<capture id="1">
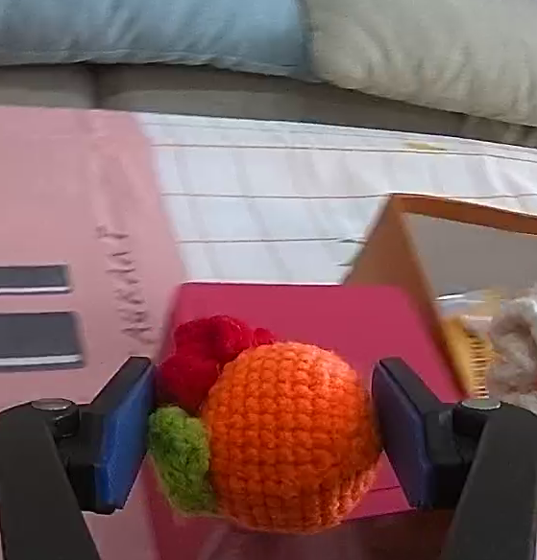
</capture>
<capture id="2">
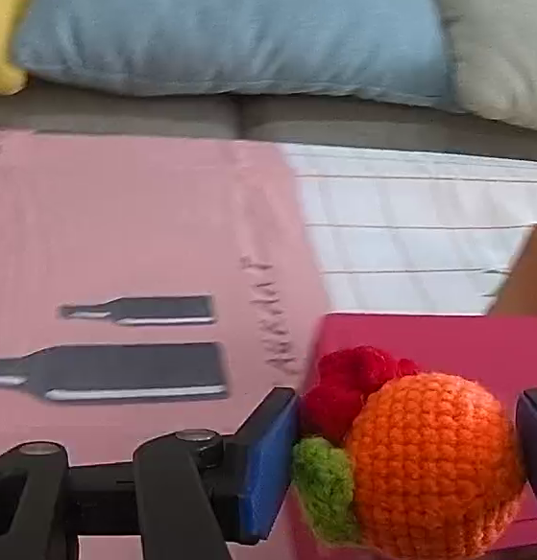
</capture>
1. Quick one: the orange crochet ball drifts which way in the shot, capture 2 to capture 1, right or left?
left
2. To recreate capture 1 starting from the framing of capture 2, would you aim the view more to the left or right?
right
